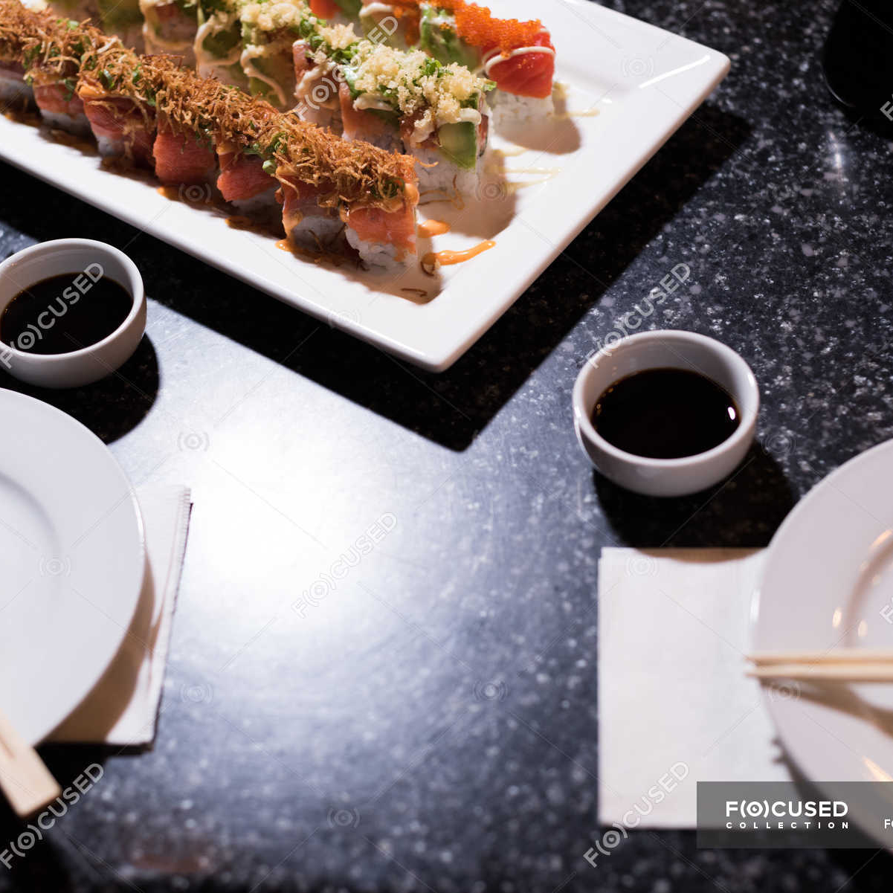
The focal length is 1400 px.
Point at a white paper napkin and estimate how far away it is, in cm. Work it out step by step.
Position in the image: (677, 683)
Endpoints: (672, 825), (679, 549)
Span in the image = √((679 − 672)² + (825 − 549)²) = 276 px
Physical span ≈ 12.1 cm
Distance from the camera = focal length × physical span ÷ span in the image = 1400 × 12.1 ÷ 276 = 61.4 cm
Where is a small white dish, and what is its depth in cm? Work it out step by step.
Position in the image: (665, 358)
Endpoints: (575, 421), (759, 399)
Span in the image = √((759 − 575)² + (421 − 399)²) = 185 px
Physical span ≈ 8.5 cm
Distance from the camera = focal length × physical span ÷ span in the image = 1400 × 8.5 ÷ 185 = 64.3 cm
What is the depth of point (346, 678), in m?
0.646
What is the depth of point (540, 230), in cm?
73.7
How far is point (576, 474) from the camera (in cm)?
69.6
